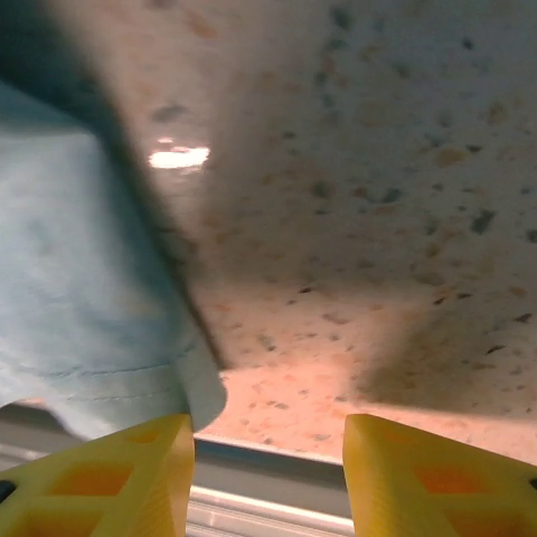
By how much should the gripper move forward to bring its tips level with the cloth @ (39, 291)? 9 millimetres
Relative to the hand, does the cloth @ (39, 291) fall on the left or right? left
